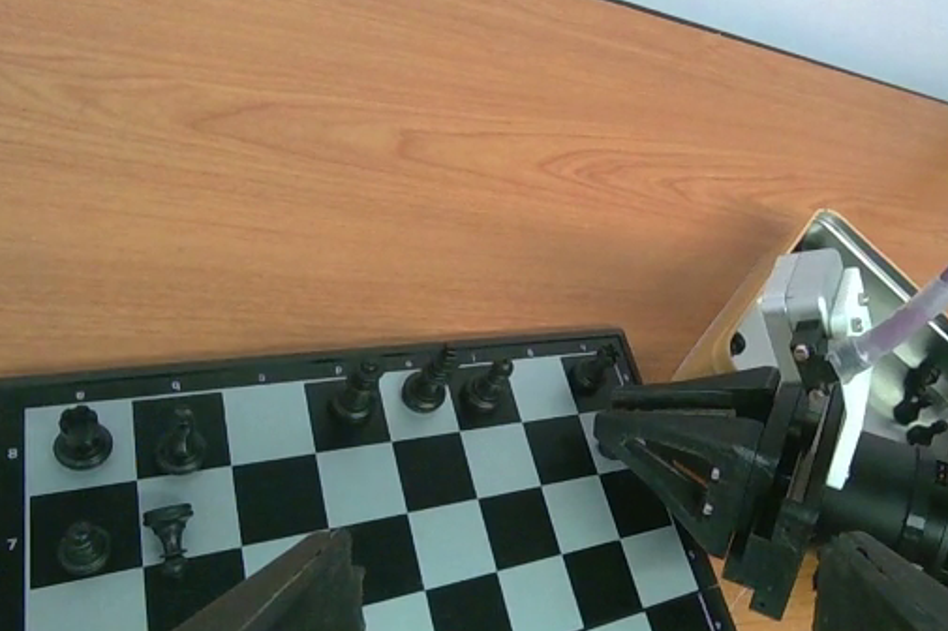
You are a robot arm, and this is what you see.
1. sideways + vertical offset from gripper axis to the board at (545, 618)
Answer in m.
Aligning the claw with the board at (545, 618) in the end effector's frame takes 0.017 m to the left and 0.172 m down.
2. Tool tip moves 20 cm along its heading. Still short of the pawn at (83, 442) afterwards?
no
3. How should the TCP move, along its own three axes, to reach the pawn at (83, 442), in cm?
Using the gripper's own axes, the move from the fingertips to the pawn at (83, 442) is 17.3 cm to the left, 7.3 cm down and 13.4 cm forward.
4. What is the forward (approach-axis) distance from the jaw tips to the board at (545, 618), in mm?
In the gripper's forward direction, the gap from the tips to the board at (545, 618) measures 151 mm.
